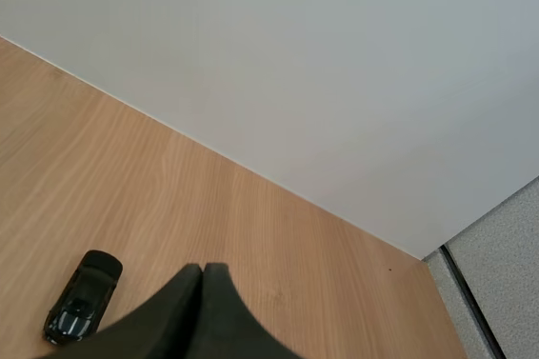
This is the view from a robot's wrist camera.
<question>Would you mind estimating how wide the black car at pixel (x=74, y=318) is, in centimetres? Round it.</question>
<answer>approx. 3 cm</answer>
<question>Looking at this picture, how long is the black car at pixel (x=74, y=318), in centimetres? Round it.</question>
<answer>approx. 6 cm</answer>
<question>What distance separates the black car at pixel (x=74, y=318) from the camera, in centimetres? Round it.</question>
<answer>approx. 21 cm</answer>
